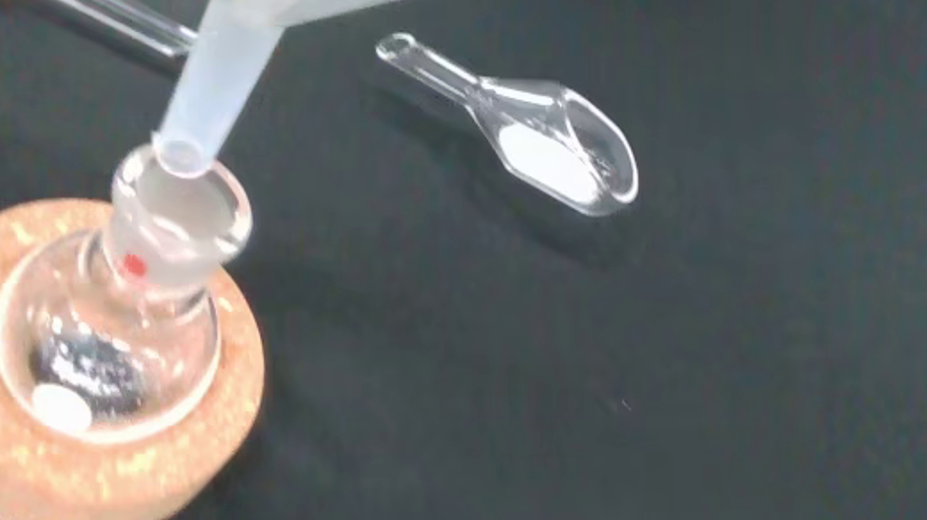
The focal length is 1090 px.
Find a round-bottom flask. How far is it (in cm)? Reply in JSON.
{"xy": [104, 328], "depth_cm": 23.7}
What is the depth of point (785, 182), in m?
0.475
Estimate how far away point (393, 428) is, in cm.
32.1
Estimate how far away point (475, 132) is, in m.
0.390
